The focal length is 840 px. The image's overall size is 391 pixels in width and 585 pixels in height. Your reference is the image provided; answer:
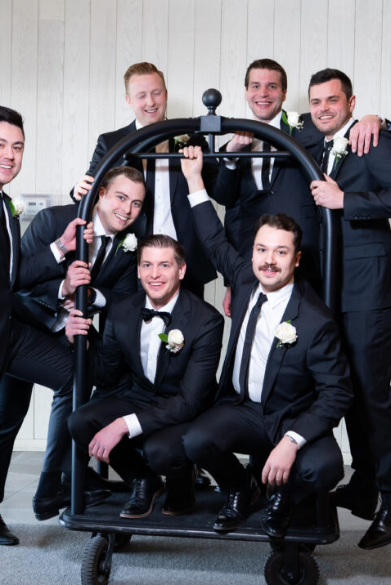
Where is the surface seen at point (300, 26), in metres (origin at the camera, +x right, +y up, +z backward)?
(0.59, 1.51, -4.75)

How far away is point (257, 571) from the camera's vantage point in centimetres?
328

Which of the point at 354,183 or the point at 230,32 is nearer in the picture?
the point at 354,183

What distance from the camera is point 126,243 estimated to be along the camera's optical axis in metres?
3.36

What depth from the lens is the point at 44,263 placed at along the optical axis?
3.32m

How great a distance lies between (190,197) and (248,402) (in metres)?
0.82

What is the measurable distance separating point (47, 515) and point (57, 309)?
84 centimetres

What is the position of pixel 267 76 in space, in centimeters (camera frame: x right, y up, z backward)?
(31, 93, -361)

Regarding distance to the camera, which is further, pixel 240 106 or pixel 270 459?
pixel 240 106

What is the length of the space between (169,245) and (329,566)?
1.41 meters

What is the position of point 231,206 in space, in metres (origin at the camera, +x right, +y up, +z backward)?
(0.16, 0.37, -3.65)

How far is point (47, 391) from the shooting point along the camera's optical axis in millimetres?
4980

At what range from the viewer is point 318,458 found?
2875mm

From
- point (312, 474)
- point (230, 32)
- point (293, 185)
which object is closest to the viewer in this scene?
point (312, 474)

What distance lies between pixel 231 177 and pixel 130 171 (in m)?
0.44

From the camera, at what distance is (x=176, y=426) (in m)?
3.08

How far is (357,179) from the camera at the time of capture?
332 cm

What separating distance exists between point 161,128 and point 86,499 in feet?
4.64

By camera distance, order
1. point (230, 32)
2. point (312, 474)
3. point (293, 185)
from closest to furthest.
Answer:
point (312, 474)
point (293, 185)
point (230, 32)

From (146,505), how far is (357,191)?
1.43 m

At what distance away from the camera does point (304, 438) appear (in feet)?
9.51

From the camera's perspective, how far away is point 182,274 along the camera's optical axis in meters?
3.20
